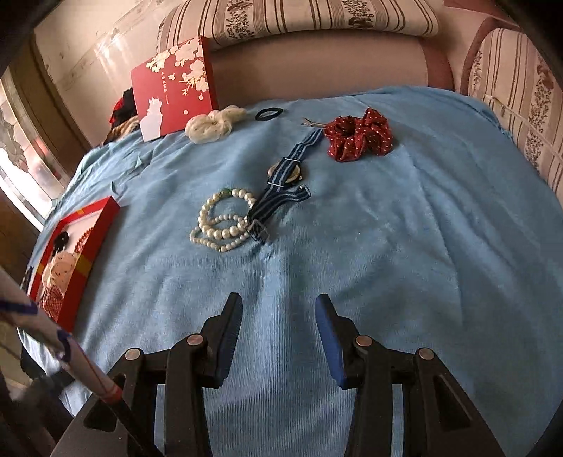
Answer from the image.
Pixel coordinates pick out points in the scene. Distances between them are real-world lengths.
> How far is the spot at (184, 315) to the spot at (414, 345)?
Roughly 19.3 cm.
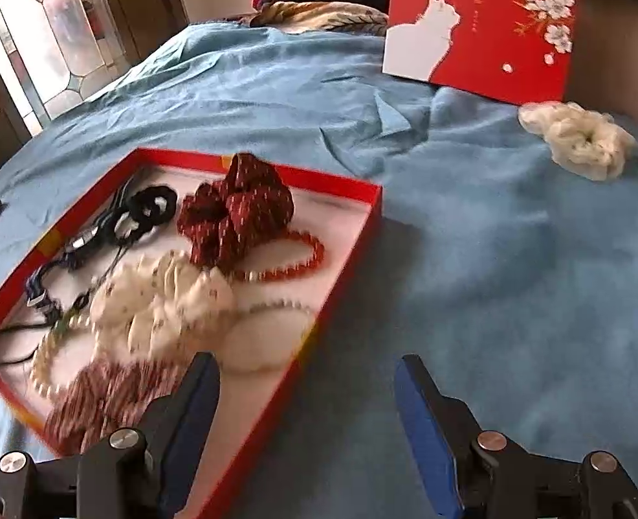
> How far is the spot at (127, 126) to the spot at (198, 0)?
Roughly 77.8 cm.
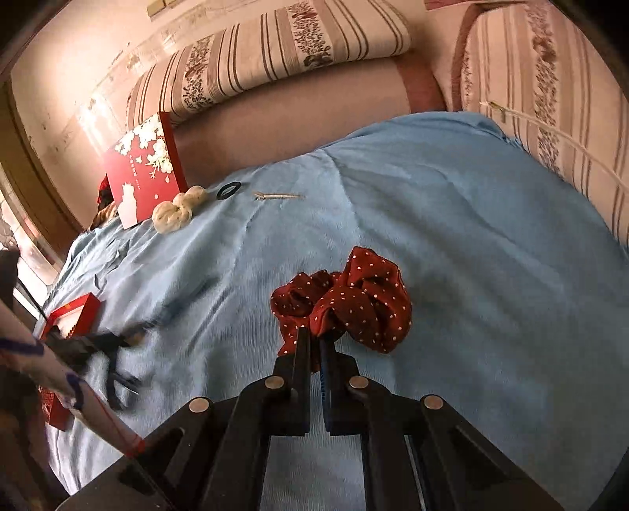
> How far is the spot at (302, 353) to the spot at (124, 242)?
Roughly 59.2 cm.
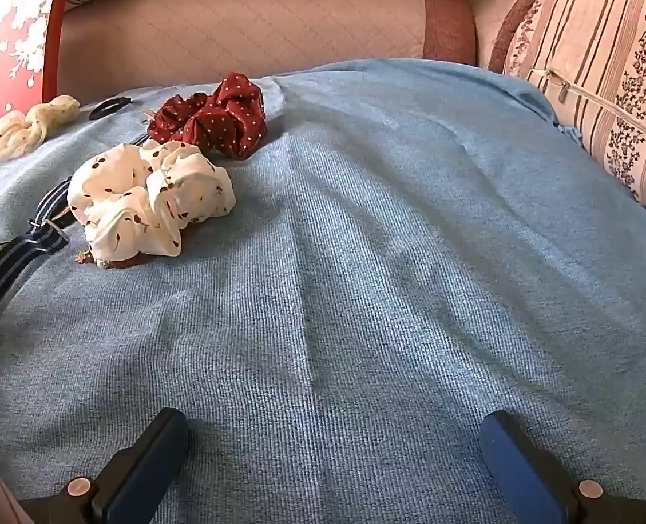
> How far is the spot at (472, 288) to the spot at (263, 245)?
Roughly 9.5 cm.
